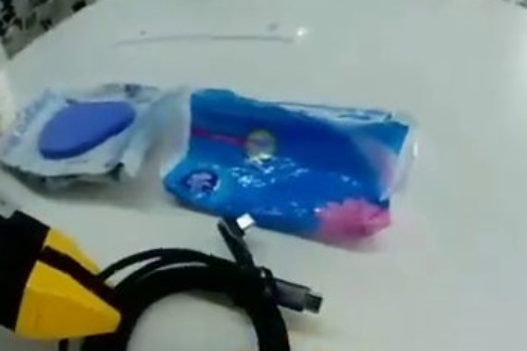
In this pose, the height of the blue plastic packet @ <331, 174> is 3.8 centimetres.
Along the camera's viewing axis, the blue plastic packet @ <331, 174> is 17.7 centimetres out.
